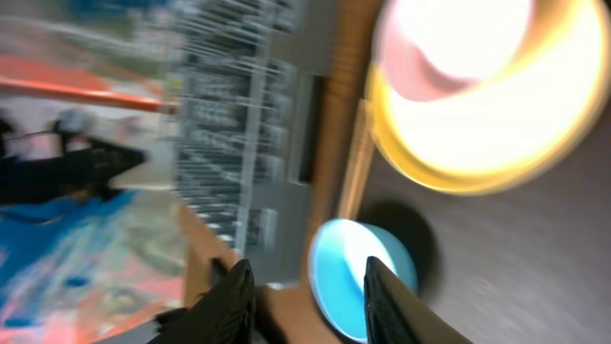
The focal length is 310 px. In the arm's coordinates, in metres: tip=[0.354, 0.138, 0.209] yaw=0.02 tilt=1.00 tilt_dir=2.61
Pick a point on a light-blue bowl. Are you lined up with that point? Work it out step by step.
Light-blue bowl: pixel (334, 285)
Spot straight below the gripper: (538, 224)
Error right in the picture ≈ -0.194 m
Error up in the picture ≈ -0.091 m
Picture right, in the arm's axes = (cos(yaw), sin(yaw)) = (cos(0.02), sin(0.02)) = (1.000, 0.020)
Picture up, in the arm's axes = (-sin(yaw), cos(yaw)) = (-0.020, 1.000)
Move = error right × picture right + error up × picture up = -0.194 × (1.000, 0.020) + (-0.091) × (-0.020, 1.000) = (-0.192, -0.095) m
Goal = tip + move = (0.354, 0.138) + (-0.192, -0.095) = (0.162, 0.043) m
Length of the move = √((-0.192)² + (-0.095)²) = 0.214 m
Lined up (within 0.02 m)? 0.214 ≥ 0.02, so no
